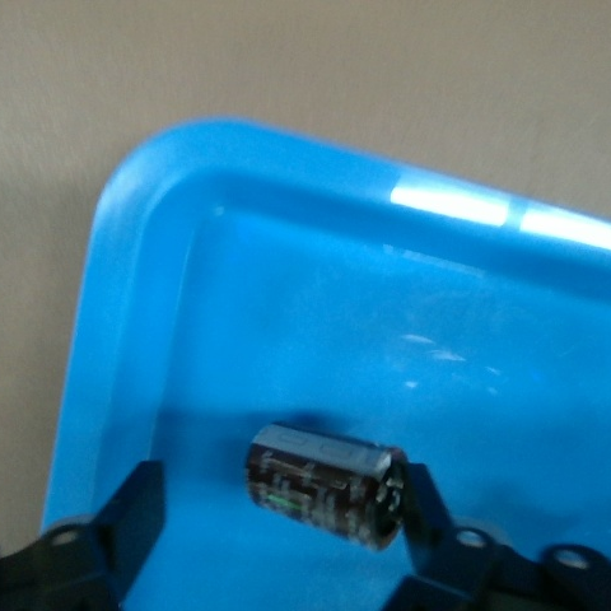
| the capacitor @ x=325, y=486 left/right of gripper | right |
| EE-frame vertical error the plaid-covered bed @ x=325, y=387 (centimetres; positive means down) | Not visible. |
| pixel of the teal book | Not visible. |
